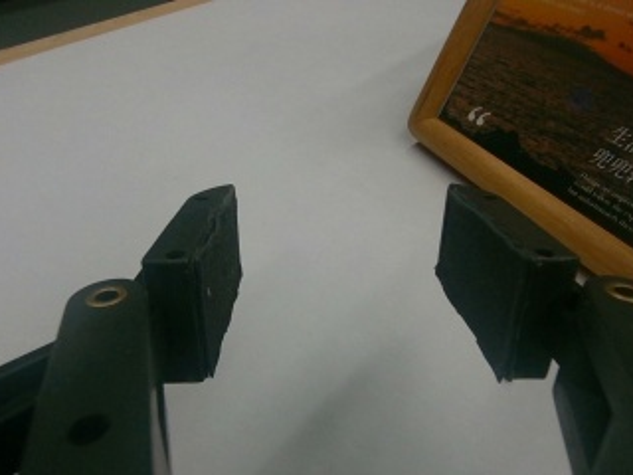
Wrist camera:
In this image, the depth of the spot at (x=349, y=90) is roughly 11 in.
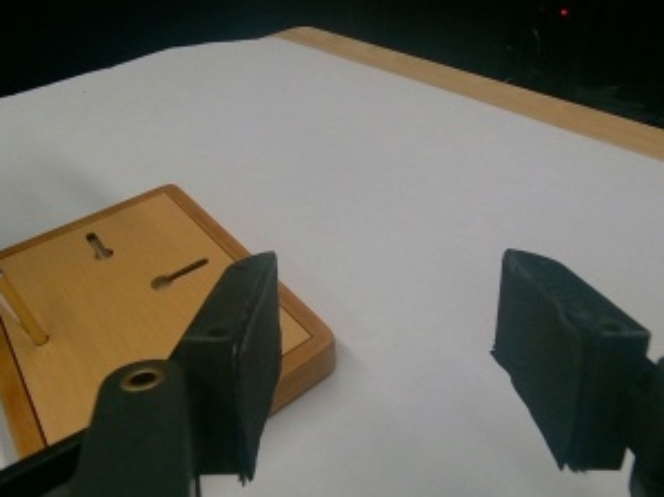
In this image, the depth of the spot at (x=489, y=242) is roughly 11 in.
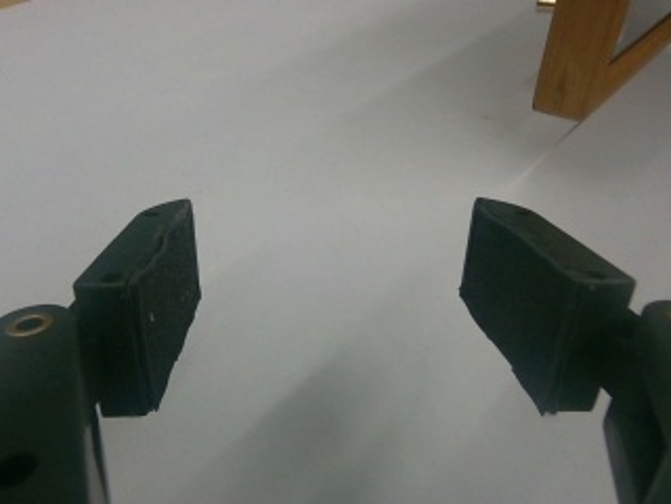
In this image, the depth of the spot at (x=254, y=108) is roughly 9 in.
